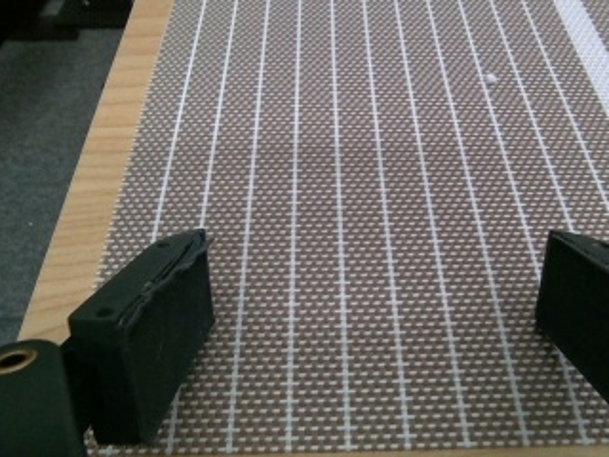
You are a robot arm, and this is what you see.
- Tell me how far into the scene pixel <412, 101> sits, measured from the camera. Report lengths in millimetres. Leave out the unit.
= 132
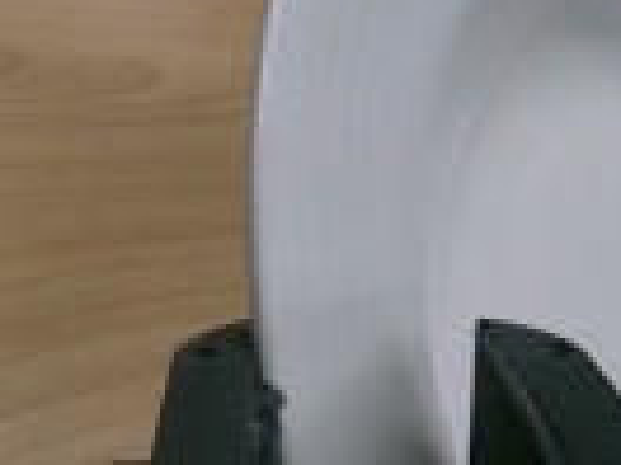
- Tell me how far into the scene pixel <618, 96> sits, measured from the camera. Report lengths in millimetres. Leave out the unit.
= 191
